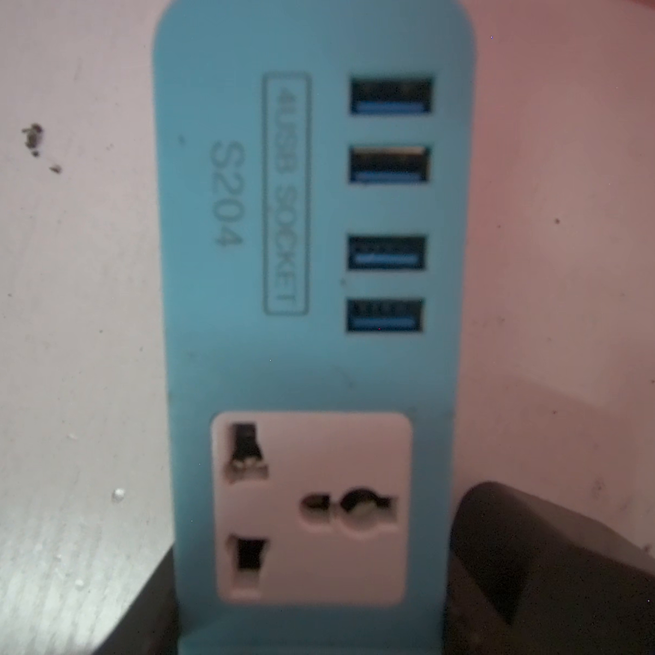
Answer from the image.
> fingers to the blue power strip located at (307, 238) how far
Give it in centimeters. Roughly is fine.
Around 7 centimeters, I'd say.
